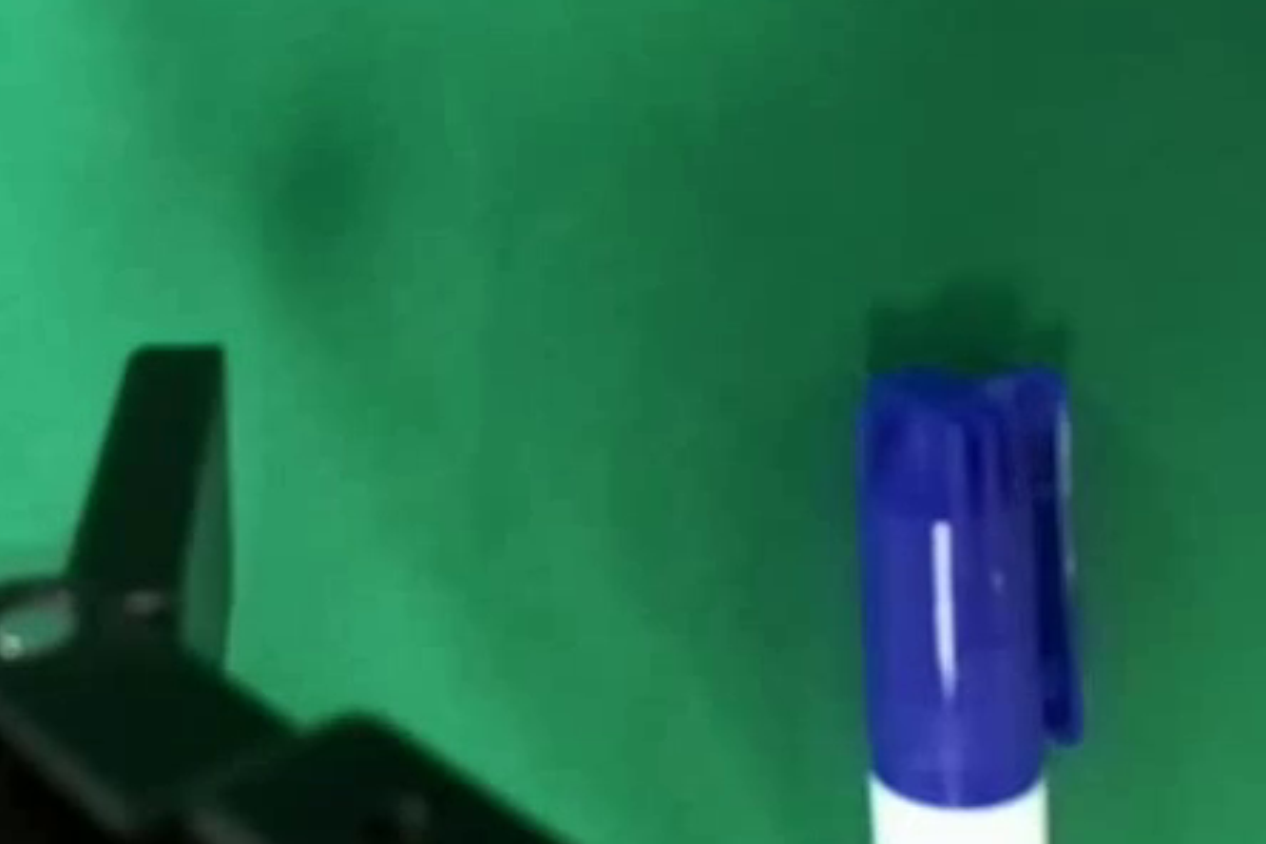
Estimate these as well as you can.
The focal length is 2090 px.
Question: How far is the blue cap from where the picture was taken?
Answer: The photo places the blue cap at a depth of 17.9 centimeters.

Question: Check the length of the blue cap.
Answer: The overall length of the blue cap works out to 3.8 centimeters.

